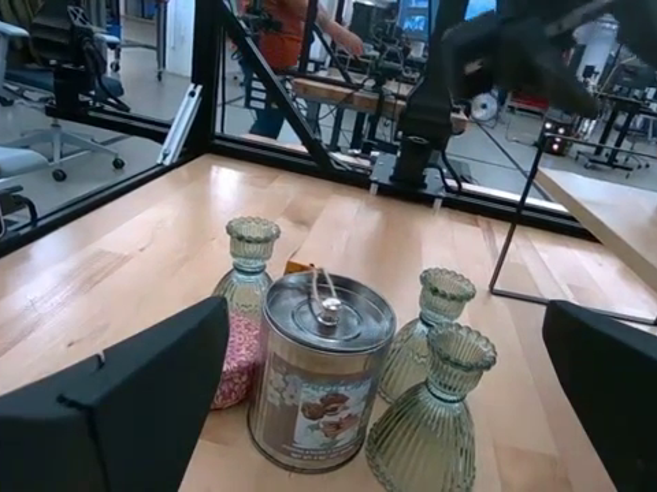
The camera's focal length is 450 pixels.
Between the spot at pixel (612, 144) and the spot at pixel (522, 70), the one that lies farther from the camera is the spot at pixel (612, 144).
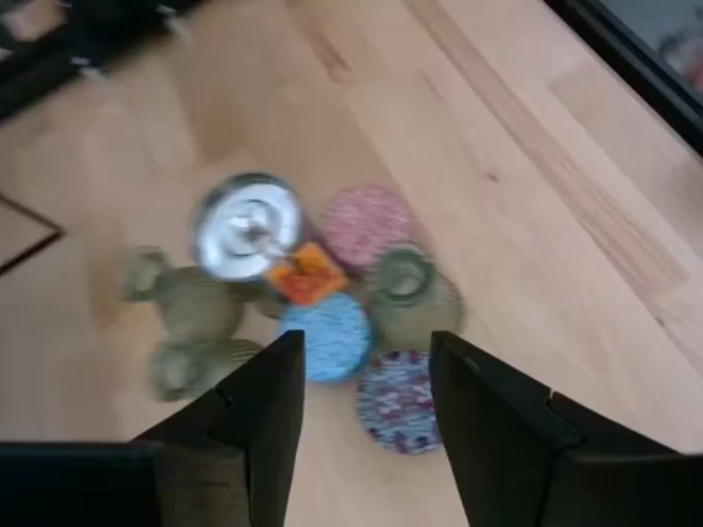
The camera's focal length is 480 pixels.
Between the spot at pixel (2, 166) and the spot at pixel (473, 400), the one that lies farther from the camera is the spot at pixel (2, 166).
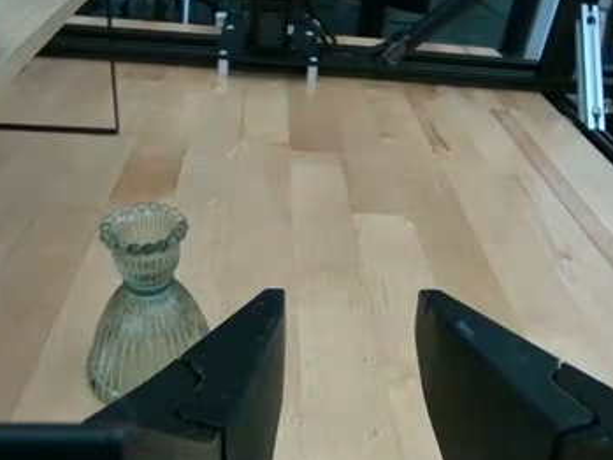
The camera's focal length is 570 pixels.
Between the spot at pixel (390, 424) and the spot at pixel (359, 302), the one that lies farther from the camera is the spot at pixel (359, 302).
